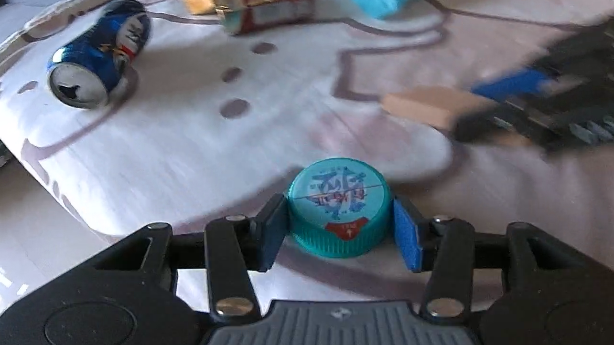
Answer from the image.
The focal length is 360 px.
How wide must the gripper open to fit around the teal cap seen at <339, 205>? Reply in plain English. -> To fit around the teal cap seen at <339, 205>, the fingers should spread 4.1 centimeters.
How far does the camera sit from the teal cap seen at <339, 205>? Reply in plain English. -> The teal cap seen at <339, 205> lies at roughly 13.6 centimeters from the camera.
